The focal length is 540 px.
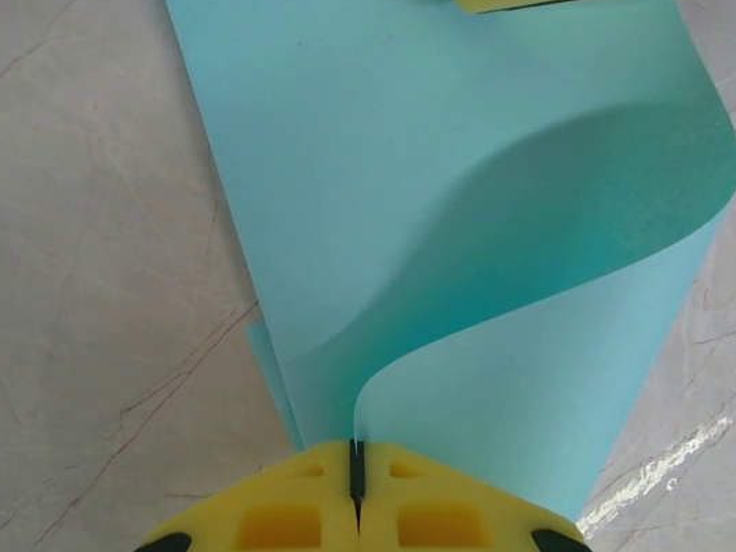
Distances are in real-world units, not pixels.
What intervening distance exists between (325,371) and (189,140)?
0.156ft

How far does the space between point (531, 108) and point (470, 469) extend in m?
0.072

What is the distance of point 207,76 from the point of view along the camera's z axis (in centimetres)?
8.8

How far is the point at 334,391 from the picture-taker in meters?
0.101

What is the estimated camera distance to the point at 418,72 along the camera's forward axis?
9.9 centimetres

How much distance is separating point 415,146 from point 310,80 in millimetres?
22

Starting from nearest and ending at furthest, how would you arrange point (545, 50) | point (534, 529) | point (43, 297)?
1. point (534, 529)
2. point (43, 297)
3. point (545, 50)

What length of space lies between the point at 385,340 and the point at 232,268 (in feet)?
0.103

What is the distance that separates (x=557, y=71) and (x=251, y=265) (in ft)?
0.232

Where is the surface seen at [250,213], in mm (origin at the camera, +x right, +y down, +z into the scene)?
(-20, -11, 93)

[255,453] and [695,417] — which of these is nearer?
[255,453]

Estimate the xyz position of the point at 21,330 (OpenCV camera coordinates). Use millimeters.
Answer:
(-56, 9, 85)

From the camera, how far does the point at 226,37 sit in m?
0.089

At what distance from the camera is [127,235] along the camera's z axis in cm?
8.8

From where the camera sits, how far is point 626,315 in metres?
0.114

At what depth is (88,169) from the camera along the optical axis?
0.085 m

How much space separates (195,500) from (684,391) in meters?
0.110

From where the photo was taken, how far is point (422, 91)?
3.93 inches

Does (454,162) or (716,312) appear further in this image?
(716,312)

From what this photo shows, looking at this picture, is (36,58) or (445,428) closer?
(36,58)

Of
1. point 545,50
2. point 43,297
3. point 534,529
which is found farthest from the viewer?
point 545,50

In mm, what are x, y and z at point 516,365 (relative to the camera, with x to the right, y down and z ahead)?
(29, 18, 108)

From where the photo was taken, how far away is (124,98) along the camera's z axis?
0.280 ft
